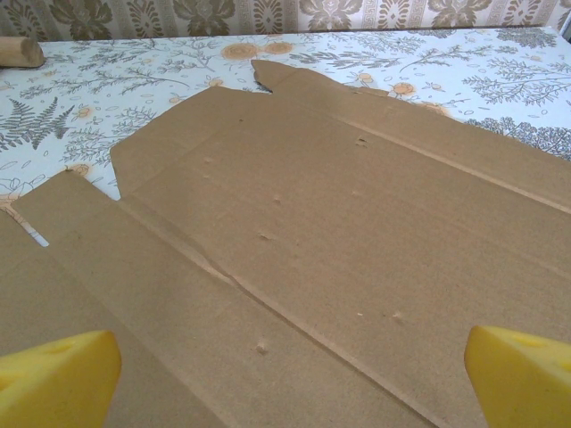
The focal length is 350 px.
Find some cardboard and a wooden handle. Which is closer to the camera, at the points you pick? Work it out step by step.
Cardboard: at (308, 241), depth ≈ 20.5 cm
Wooden handle: at (19, 51), depth ≈ 34.0 cm
Comparison: 20.5 < 34.0
Answer: cardboard
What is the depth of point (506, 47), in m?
0.35
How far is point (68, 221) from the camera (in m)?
0.22
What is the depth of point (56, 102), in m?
0.32
